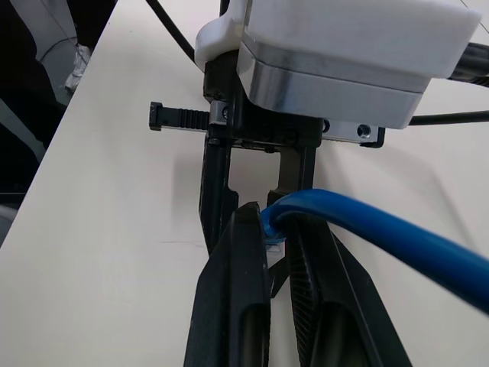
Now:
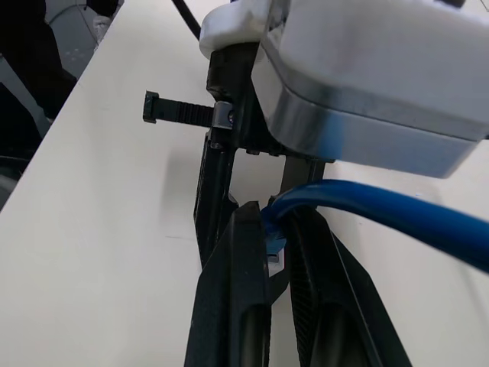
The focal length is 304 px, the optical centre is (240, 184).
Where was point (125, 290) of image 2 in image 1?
[147, 286]
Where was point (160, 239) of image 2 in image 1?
[173, 238]
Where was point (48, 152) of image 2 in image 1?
[63, 172]
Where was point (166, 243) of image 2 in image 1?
[179, 241]
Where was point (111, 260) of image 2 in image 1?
[130, 261]
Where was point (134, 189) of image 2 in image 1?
[144, 197]
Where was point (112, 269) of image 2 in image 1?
[133, 269]
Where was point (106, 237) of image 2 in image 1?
[124, 241]
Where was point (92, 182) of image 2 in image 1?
[105, 194]
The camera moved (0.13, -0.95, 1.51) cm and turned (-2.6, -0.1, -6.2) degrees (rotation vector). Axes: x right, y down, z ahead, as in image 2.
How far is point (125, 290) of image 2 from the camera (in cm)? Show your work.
In image 1: (147, 286)
Lens distortion: small
Corrected for the turn = (147, 286) rotated by (2.6, 0.1, 6.2) degrees = (139, 260)
Parallax in y = 260 − 290 = -30 px
Pixels from centre = 260 − 184 = 76 px
Depth = (focal length × move down − pixels from centre × move ahead) / parallax = (304 × (-0.95) − 76 × 1.51) / (-30) = (-288.8 − 114.76) / (-30) = -403.56 / (-30) = 13.5 cm
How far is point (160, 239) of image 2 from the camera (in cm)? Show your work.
In image 1: (173, 238)
Lens distortion: small
Corrected for the turn = (173, 238) rotated by (2.6, 0.1, 6.2) degrees = (169, 216)
Parallax in y = 216 − 239 = -23 px
Pixels from centre = 216 − 184 = 32 px
Depth = (focal length × move down − pixels from centre × move ahead) / parallax = (304 × (-0.95) − 32 × 1.51) / (-23) = (-288.8 − 48.32) / (-23) = -337.12 / (-23) = 14.7 cm
